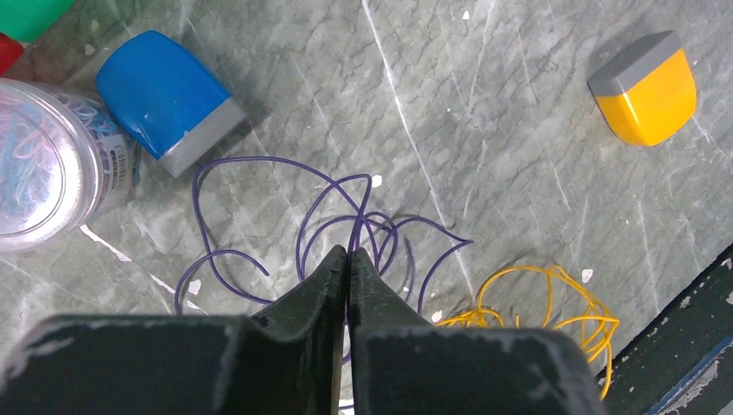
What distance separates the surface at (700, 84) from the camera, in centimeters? 23.0 cm
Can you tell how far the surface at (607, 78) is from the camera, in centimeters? 20.2 cm
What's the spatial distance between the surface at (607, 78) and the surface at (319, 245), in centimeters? 18.2 cm
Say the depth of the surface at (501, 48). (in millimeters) 200 mm
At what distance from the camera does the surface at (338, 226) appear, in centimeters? 20.7 cm
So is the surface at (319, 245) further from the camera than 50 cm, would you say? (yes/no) No
